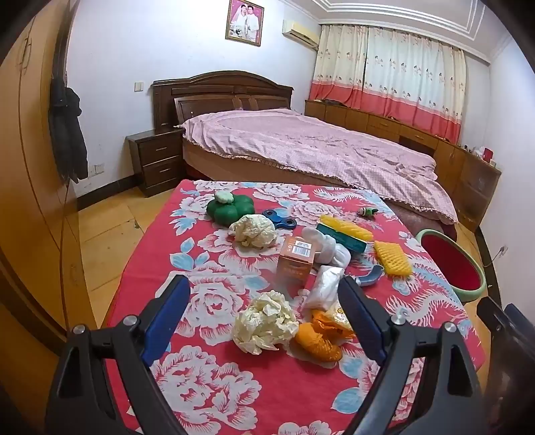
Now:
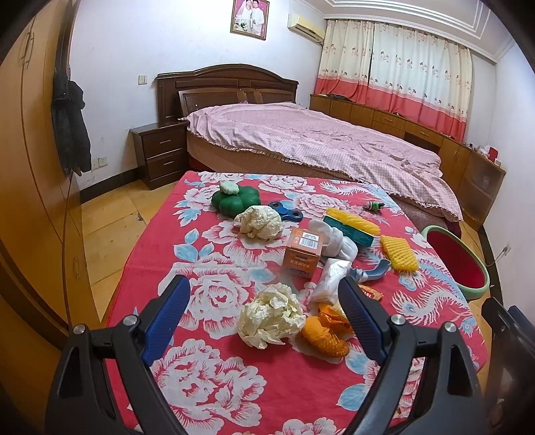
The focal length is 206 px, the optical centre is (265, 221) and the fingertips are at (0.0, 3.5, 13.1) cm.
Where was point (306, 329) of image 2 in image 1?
[300, 335]
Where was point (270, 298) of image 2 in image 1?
[263, 305]
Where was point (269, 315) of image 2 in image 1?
[262, 322]
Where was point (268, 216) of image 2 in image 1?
[261, 224]
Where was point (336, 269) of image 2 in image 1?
[329, 276]
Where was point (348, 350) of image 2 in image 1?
[341, 355]
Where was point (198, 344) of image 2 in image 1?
[195, 350]
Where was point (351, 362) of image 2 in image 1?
[345, 366]
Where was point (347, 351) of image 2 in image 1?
[340, 356]
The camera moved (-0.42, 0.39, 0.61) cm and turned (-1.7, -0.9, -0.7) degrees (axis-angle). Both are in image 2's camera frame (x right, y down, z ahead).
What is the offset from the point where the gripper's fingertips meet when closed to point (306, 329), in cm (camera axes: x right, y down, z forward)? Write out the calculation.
Same point in image 1: (300, 335)
Lens distortion: too large to triangulate
Estimated depth ≈ 18.7 cm
Right of the camera ≈ 4.3 cm
Down from the camera ≈ 11.0 cm
From the fingertips = (right, down, depth) − fingertips = (4.3, 11.0, 18.7) − (0.0, 3.5, 13.1) = (4.3, 7.5, 5.6) cm
Would the fingertips close on that exact spot? no
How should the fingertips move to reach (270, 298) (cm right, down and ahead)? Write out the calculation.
Same point in image 1: (263, 305)
Lens distortion: small
Corrected for the turn = (263, 305) rotated by (1.7, 0.9, 0.7) degrees = (265, 298)
Shift in x = 265 − 270 = -5 px, too small to triangulate
Estimated depth ≈ 19.2 cm
Right of the camera ≈ 0.5 cm
Down from the camera ≈ 7.5 cm
From the fingertips = (right, down, depth) − fingertips = (0.5, 7.5, 19.2) − (0.0, 3.5, 13.1) = (0.5, 4.0, 6.1) cm
Would the fingertips close on that exact spot? no
